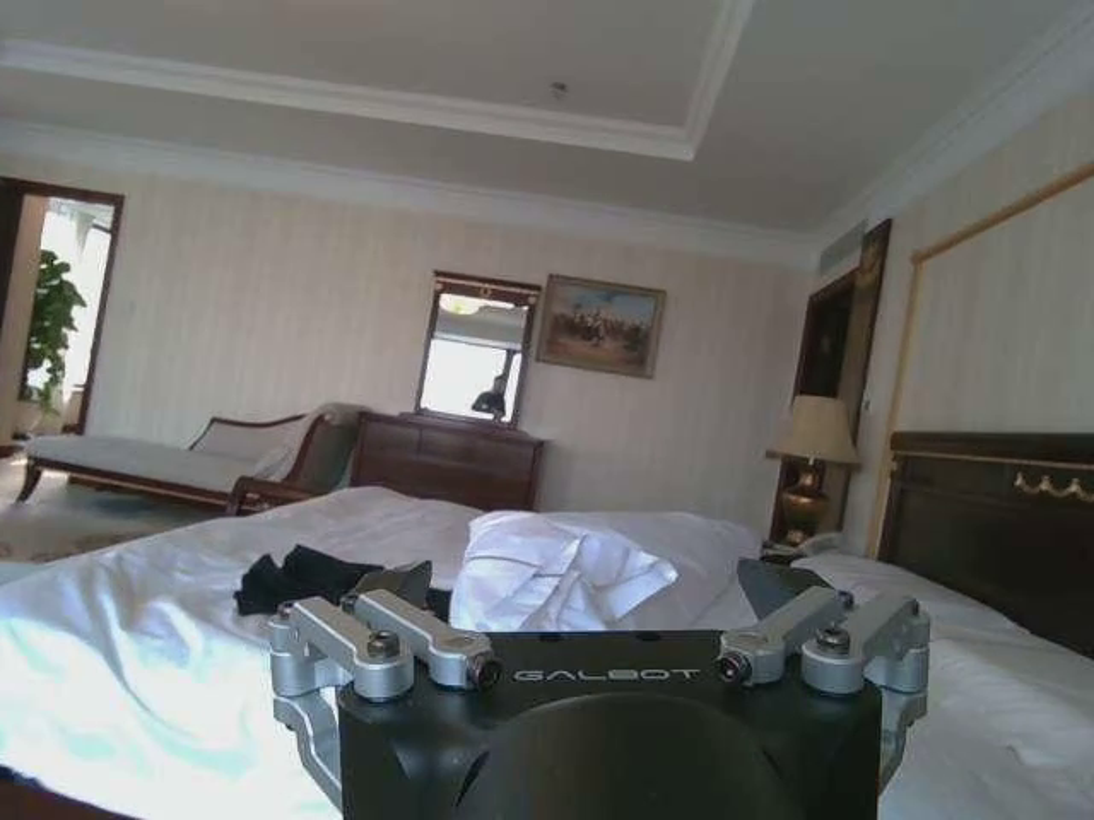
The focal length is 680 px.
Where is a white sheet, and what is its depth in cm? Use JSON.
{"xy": [134, 673], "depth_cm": 86.3}
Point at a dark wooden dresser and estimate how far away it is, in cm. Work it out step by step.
Pixel: (465, 462)
Edge pixels: (358, 444), (537, 476)
Size in pixels = √((537 − 358)² + (476 − 444)²) = 182 px
True size ≈ 107.4 cm
Depth = focal length × true size / size in pixels = 680 × 107.4 / 182 = 401.3 cm
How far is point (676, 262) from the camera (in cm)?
435.4
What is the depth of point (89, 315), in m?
4.725
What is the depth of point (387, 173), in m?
4.360
